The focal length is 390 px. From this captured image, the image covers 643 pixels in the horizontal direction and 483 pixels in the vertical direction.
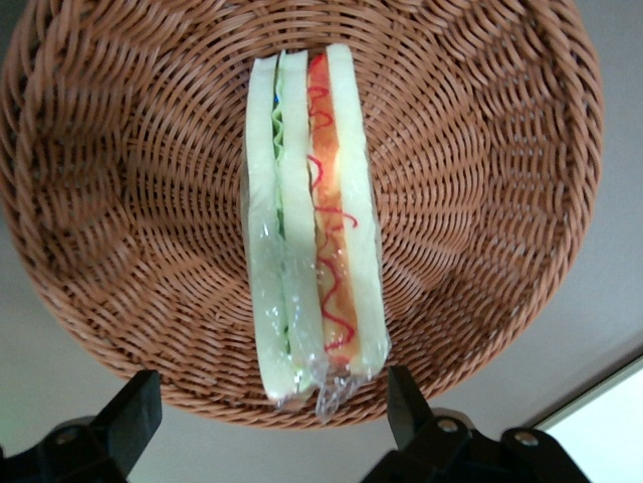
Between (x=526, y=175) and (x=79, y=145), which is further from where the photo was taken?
(x=526, y=175)

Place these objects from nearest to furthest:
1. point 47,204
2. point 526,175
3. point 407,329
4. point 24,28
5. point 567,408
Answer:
point 24,28
point 47,204
point 526,175
point 407,329
point 567,408

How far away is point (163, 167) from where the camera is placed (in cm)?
21.5

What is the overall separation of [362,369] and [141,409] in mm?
78

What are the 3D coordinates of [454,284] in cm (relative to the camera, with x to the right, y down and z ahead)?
(8.9, 2.6, 26.5)

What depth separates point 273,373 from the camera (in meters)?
0.144

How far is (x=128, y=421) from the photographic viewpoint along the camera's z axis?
0.119 m

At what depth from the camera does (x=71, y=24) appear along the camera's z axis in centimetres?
15.0

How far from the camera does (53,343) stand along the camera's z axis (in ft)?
0.903

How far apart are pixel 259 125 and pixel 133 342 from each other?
0.149m

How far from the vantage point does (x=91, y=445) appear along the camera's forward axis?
99 millimetres

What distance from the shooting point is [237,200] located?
227 millimetres

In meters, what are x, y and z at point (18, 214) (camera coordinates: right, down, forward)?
(-0.140, -0.015, 0.178)

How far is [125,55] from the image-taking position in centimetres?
17.5

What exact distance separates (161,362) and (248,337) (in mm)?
60

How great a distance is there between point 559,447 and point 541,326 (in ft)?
0.851

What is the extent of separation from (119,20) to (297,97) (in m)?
0.080

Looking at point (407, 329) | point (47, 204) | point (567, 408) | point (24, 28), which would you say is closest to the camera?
point (24, 28)

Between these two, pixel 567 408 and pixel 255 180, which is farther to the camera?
pixel 567 408

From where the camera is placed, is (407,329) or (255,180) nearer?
(255,180)

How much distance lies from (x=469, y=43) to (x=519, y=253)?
122 millimetres

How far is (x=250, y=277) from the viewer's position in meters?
0.154

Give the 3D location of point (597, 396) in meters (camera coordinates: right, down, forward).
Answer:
(0.260, 0.143, 0.368)
